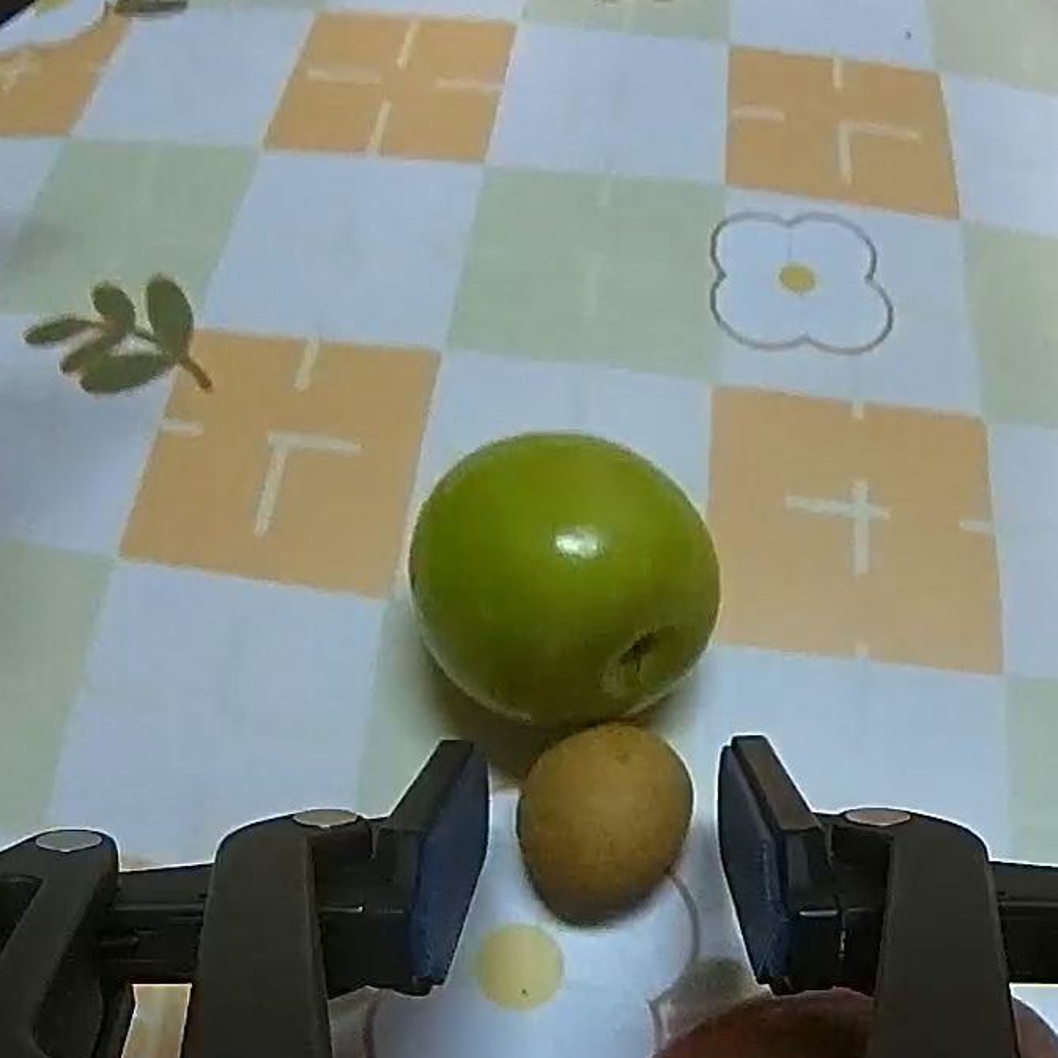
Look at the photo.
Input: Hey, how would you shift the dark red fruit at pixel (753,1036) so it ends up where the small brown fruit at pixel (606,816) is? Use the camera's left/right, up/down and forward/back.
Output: left: 1.8 centimetres, up: 2.0 centimetres and forward: 3.2 centimetres
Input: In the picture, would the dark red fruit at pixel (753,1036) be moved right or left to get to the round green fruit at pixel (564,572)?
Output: left
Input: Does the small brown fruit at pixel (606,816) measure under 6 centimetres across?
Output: yes
